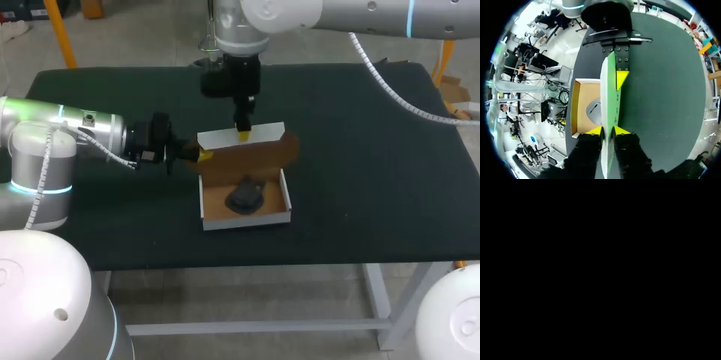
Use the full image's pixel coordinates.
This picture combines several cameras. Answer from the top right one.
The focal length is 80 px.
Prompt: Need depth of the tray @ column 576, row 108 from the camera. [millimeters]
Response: 266

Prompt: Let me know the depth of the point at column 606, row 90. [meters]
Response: 0.10

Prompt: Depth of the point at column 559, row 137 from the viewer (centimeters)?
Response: 123

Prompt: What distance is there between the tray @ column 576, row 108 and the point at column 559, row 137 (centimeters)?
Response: 152

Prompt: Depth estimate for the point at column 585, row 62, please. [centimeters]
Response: 29

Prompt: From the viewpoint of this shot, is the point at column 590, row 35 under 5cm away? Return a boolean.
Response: false

